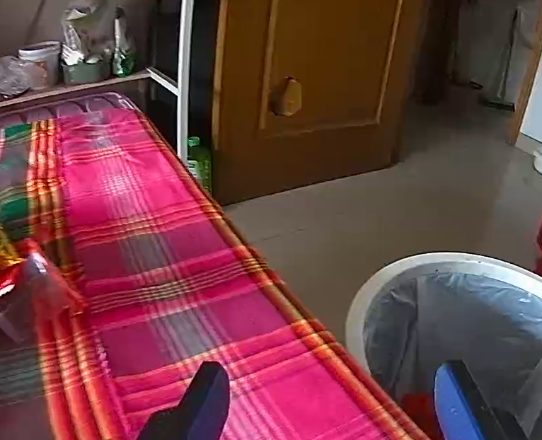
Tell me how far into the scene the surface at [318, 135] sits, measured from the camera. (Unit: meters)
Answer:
1.410 m
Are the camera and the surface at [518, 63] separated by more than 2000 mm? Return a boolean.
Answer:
true
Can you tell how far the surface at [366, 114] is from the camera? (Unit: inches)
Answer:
58.4 in
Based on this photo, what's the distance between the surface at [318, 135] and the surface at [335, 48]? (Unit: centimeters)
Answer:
29.4 cm
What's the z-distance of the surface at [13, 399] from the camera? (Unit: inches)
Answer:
6.4 in
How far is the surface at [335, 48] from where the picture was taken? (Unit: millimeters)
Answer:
1274 mm
